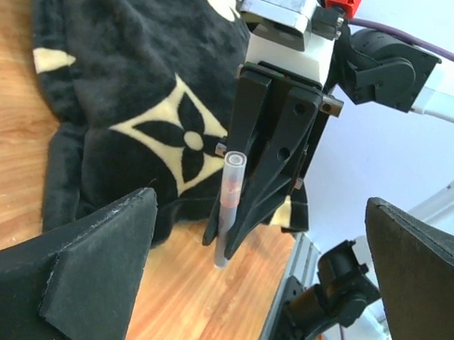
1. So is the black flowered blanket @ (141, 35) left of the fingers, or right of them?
left
